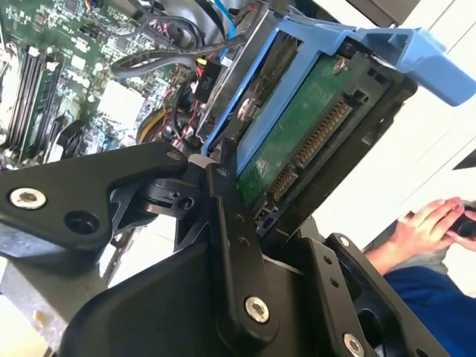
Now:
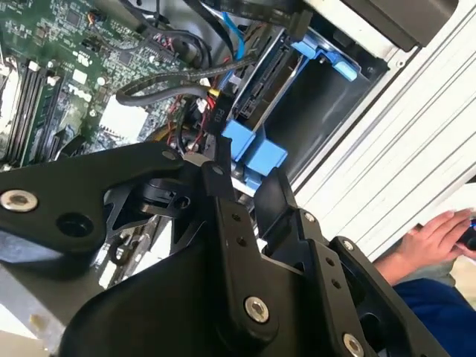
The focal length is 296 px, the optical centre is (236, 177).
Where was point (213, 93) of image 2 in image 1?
[201, 62]
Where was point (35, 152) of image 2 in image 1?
[35, 137]
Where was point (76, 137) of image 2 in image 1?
[75, 122]
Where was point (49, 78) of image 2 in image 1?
[48, 63]
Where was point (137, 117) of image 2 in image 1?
[134, 102]
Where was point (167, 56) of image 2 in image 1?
[163, 42]
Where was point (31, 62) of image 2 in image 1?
[31, 48]
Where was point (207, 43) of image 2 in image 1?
[201, 29]
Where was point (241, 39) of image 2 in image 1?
[232, 22]
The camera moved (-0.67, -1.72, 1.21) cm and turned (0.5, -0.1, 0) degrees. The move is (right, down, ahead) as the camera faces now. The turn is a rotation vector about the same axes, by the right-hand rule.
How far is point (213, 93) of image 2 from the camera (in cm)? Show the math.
In image 1: (201, 62)
Lens distortion: small
Without the rotation = (201, 62) rotated by (-0.5, 0.1, 0) degrees = (202, 65)
Disparity in y = 65 - 93 = -28 px
Pixels from centre = 65 - 177 = -112 px
Depth = (focal length · move down - pixels from centre · move ahead) / disparity = (296 · (-1.72) - (-112) · 1.21) / (-28) = (-509.12 - (-135.52)) / (-28) = -373.6 / (-28) = 13.3 cm
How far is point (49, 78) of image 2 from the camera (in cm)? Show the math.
In image 1: (48, 63)
Lens distortion: small
Without the rotation = (48, 63) rotated by (-0.5, 0.1, 0) degrees = (49, 66)
Disparity in y = 66 - 78 = -12 px
Pixels from centre = 66 - 177 = -111 px
Depth = (focal length · move down - pixels from centre · move ahead) / disparity = (296 · (-1.72) - (-111) · 1.21) / (-12) = (-509.12 - (-134.31)) / (-12) = -374.81 / (-12) = 31.2 cm
